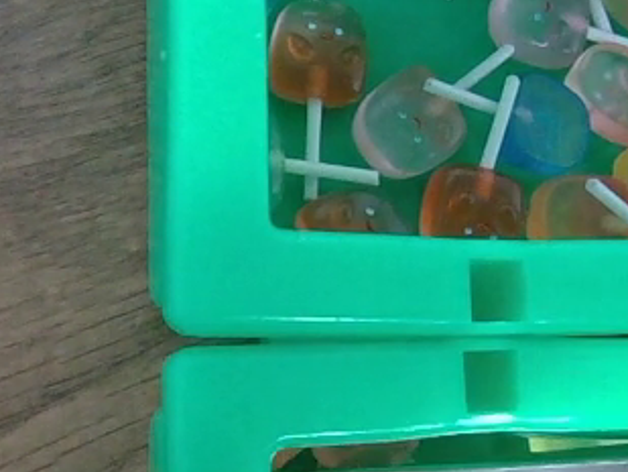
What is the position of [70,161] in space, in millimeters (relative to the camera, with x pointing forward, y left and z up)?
(153, 48, 15)

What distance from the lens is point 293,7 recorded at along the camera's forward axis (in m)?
0.167

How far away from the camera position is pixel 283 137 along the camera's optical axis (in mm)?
166

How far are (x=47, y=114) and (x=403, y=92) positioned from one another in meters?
0.073

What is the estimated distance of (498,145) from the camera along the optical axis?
0.578 ft

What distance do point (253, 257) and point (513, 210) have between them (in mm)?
104

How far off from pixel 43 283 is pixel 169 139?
0.264 feet

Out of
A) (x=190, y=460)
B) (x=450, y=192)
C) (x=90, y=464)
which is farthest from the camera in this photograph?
(x=450, y=192)

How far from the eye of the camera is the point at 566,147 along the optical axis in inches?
7.13

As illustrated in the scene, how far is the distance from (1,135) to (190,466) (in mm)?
97

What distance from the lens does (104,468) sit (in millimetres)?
146

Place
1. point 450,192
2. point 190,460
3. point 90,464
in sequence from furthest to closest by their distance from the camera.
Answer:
point 450,192
point 90,464
point 190,460

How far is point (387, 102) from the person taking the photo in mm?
171

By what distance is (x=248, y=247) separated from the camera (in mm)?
78

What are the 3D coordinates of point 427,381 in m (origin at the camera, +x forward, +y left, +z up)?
(0.085, -0.012, -0.015)

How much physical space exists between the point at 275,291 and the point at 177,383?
0.52 inches

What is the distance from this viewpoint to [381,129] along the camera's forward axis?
16.9cm

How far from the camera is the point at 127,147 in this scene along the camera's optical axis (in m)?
0.158

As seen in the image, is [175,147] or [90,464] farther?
[90,464]

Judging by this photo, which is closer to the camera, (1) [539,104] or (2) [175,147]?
(2) [175,147]

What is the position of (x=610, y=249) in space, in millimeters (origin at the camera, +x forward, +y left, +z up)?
(92, -32, -2)

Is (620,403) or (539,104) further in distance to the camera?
(539,104)

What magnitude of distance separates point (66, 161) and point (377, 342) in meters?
0.092
